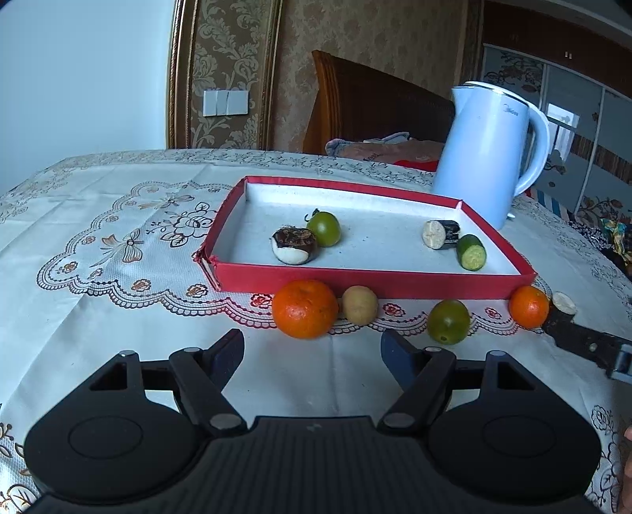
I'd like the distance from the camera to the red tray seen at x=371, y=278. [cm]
~22.5 cm
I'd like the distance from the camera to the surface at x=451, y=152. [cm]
~42.4 cm
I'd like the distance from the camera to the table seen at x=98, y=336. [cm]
~16.7 cm
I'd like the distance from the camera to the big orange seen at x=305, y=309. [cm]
~18.5 cm
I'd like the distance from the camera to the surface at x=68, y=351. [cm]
~14.6 cm
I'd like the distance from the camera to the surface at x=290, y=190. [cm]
~37.4 cm
